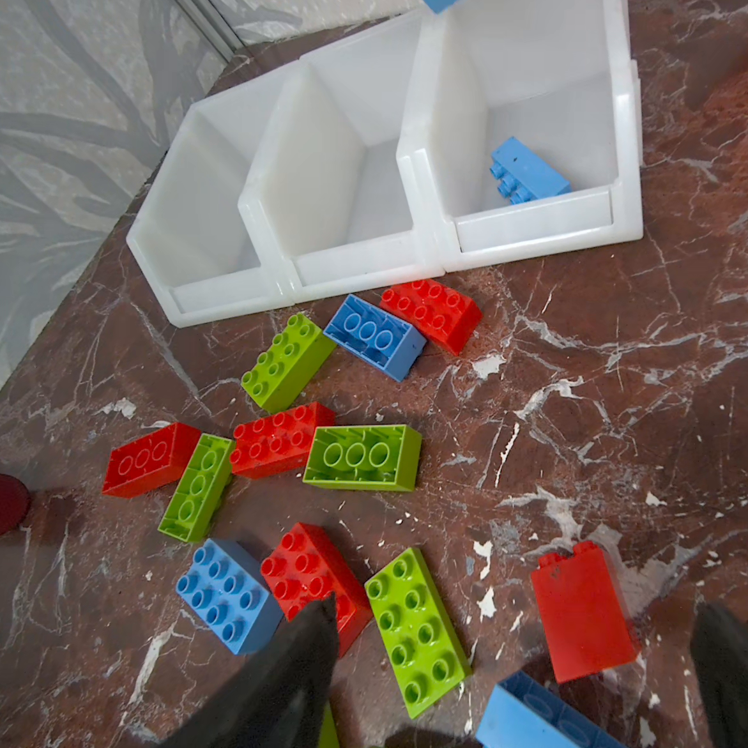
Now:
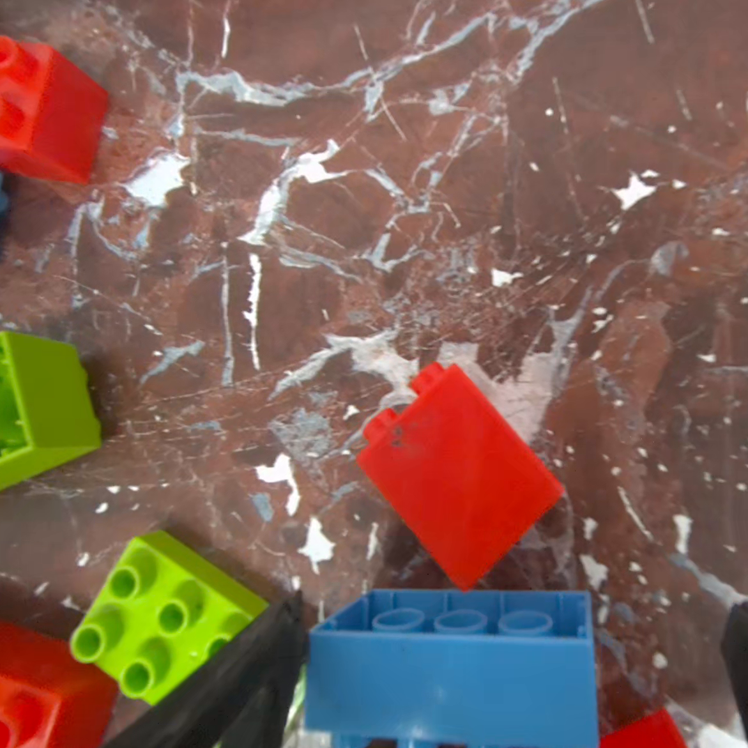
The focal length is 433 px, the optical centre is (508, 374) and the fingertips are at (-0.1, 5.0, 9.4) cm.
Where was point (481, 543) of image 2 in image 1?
[577, 664]
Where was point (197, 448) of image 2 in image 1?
[451, 514]
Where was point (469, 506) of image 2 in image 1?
[580, 638]
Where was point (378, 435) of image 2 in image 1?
[546, 566]
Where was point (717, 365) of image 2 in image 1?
out of view
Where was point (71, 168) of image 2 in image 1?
[454, 349]
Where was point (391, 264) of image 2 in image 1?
[587, 461]
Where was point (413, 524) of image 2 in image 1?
[546, 629]
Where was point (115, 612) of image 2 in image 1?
[387, 580]
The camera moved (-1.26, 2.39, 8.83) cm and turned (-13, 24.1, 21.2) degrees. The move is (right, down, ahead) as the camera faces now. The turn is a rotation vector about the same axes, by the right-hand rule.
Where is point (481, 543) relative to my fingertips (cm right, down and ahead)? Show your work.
In image 1: (577, 664)
Lens distortion: small, but non-square pixels can throw off triangulation
Depth ≈ 9.9 cm
Right of the camera ≈ -0.6 cm
Down from the camera ≈ 3.6 cm
Offset = (right, down, depth) - fingertips = (-0.6, 3.6, 9.9) - (-0.1, 5.0, 9.4) = (-0.5, -1.4, 0.5) cm
Between the fingers? maybe
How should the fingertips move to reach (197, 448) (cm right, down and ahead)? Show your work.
In image 1: (451, 514)
Lens distortion: small
With the camera's turn undone = (451, 514) rotated by (13, -24.1, -21.2) degrees = (300, 470)
Disparity in x = 300 - 197 = 103 px
Pixels from centre = 300 - 508 = -208 px
Depth = (focal length × move right - pixels from centre × move ahead) / disparity = (433 × (-1.26) - (-208) × 8.83) / 103 = (-545.58 - (-1836.64)) / 103 = 1291.06 / 103 = 12.5 cm
Right of the camera = (x - centre x) × depth / focal length = (197 - 508) × 12.5 / 433 = -9.0 cm
Down from the camera = (y - centre y) × depth / focal length = (448 - 374) × 12.5 / 433 = 2.1 cm
Offset = (right, down, depth) - fingertips = (-9.0, 2.1, 12.5) - (-0.1, 5.0, 9.4) = (-8.9, -2.9, 3.1) cm
Between the fingers? no
